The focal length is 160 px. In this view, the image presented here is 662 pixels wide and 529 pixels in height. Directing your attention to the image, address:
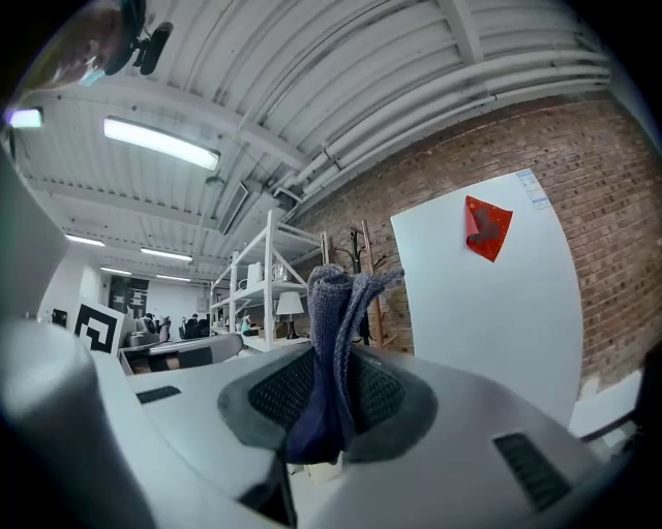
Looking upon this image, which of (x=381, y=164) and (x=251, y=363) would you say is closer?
(x=251, y=363)

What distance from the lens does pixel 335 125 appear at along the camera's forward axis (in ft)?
4.04

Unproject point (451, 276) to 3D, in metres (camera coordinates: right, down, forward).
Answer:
(0.339, 0.024, 0.370)

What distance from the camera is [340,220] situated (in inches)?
60.56

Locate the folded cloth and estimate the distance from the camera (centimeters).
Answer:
[334, 351], 8.1 centimeters

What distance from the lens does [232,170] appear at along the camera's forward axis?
1.56 m

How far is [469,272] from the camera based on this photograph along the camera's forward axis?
339 millimetres

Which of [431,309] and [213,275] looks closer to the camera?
[431,309]

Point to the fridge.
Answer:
[486, 309]

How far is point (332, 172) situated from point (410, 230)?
3.981 ft

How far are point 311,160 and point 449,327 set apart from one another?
194.5 cm

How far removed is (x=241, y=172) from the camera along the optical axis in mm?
1609

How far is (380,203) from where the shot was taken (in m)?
1.25

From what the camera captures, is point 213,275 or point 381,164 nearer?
point 381,164

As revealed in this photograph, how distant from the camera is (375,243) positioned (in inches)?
48.56

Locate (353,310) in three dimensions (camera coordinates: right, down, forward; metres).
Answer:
(0.013, 0.023, 0.083)

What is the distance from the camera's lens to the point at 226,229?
221.1 centimetres

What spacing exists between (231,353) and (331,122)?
184.8 centimetres

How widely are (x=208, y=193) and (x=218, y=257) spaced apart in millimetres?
2577
